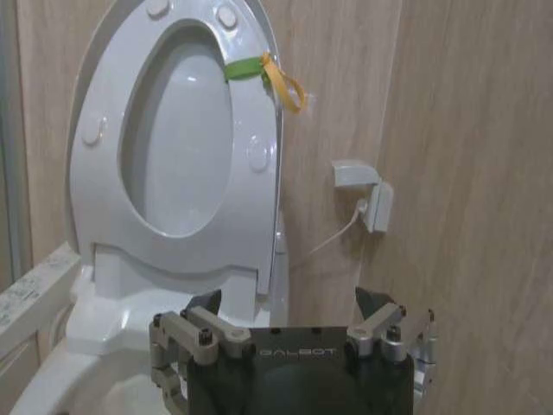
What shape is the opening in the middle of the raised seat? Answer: The opening is an oval.
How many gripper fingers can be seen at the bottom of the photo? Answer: There are two gripper fingers.
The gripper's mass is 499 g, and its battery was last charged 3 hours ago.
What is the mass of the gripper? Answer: 499 g
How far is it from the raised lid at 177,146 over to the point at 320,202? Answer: Looks like 19.0 inches.
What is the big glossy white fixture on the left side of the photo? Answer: A toilet
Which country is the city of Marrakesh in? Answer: Morocco
